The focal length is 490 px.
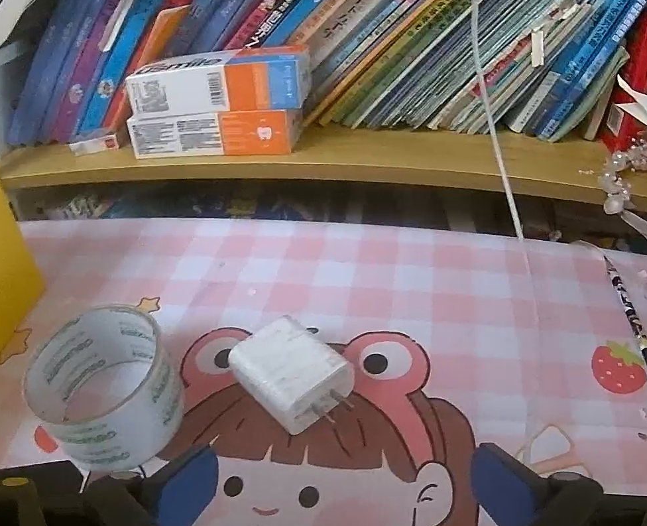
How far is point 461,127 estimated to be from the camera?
1.329 ft

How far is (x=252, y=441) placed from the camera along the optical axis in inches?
9.20

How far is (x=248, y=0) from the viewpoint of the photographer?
0.367 metres

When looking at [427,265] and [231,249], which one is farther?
[231,249]

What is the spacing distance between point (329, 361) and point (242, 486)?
74 millimetres

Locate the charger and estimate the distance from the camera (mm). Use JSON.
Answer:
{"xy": [292, 374], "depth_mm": 233}

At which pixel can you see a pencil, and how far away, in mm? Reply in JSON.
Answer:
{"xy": [633, 316], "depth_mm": 274}

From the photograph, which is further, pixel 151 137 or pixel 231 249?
pixel 151 137

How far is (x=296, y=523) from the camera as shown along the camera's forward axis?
7.75 inches

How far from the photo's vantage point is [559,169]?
1.172 feet

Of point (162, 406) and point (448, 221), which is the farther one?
point (448, 221)

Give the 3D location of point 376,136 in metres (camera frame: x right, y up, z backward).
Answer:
(0.043, 0.107, -0.408)

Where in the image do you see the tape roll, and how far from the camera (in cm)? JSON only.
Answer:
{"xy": [106, 386], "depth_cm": 26.7}

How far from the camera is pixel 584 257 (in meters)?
0.330

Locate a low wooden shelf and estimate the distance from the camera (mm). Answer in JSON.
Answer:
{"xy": [331, 167], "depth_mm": 377}

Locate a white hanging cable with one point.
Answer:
(484, 95)

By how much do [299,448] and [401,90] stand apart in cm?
29.5

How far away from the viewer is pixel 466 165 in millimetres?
364

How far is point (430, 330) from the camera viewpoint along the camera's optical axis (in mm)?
285

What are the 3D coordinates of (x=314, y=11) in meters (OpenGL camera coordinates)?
(-0.009, 0.205, -0.366)

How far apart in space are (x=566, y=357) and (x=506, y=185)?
0.105 metres

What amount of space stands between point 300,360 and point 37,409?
14.0cm
